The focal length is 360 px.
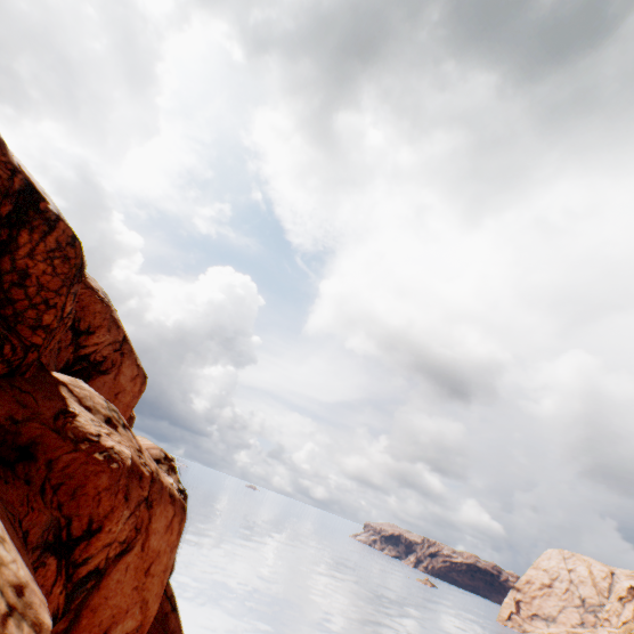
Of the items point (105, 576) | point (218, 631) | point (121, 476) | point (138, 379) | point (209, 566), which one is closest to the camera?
point (121, 476)

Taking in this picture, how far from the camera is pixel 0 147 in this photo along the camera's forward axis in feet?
36.9

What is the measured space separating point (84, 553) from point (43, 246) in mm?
11022

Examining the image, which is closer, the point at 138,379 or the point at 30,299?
the point at 30,299

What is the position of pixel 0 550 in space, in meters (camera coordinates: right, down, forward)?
(-3.99, 2.95, 4.36)

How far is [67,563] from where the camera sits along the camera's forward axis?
38.7 ft

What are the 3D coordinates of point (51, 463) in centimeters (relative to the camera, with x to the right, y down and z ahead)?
(-901, 501, 1192)

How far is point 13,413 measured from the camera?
453 inches

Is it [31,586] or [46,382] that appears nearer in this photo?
[31,586]

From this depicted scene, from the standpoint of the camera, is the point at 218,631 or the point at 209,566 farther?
the point at 209,566

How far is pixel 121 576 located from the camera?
651 inches

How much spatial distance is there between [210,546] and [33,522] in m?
77.9

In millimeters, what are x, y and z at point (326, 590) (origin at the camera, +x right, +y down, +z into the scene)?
(1911, 57323, 74394)

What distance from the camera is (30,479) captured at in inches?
441

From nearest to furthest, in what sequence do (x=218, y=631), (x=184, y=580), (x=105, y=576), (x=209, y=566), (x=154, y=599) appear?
(x=105, y=576), (x=154, y=599), (x=218, y=631), (x=184, y=580), (x=209, y=566)

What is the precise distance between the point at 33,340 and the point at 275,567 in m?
84.4

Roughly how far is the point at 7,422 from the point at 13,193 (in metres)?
7.25

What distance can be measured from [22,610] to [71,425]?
10.8m

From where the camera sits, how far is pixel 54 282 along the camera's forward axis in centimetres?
1337

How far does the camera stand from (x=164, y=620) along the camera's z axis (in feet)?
83.6

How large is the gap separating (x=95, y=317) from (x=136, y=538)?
14774 millimetres

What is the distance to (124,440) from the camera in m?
16.4

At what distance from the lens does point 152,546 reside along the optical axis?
18662 mm
